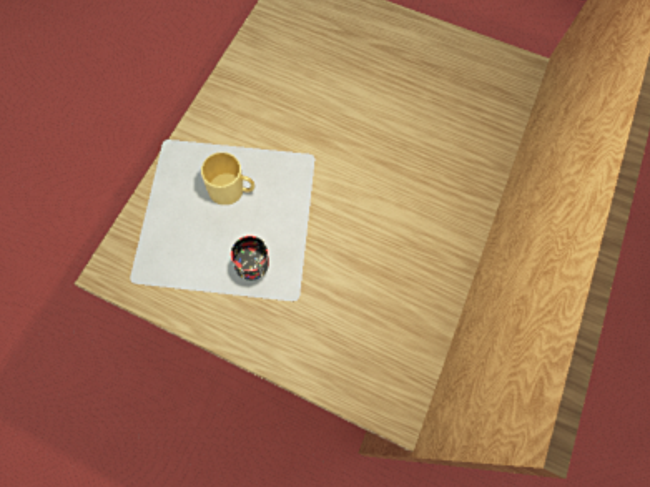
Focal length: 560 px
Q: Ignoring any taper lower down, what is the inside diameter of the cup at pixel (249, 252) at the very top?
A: 71mm.
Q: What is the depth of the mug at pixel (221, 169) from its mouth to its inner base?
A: 92mm.
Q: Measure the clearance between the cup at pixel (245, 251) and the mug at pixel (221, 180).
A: 103mm.
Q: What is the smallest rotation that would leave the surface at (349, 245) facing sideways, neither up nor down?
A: 90°.
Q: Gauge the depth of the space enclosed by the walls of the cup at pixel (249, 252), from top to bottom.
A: 66mm.
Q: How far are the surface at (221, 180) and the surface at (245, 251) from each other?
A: 175mm.
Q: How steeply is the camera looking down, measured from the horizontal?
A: 70°.
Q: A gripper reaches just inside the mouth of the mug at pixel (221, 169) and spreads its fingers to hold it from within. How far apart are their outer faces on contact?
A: 76mm.
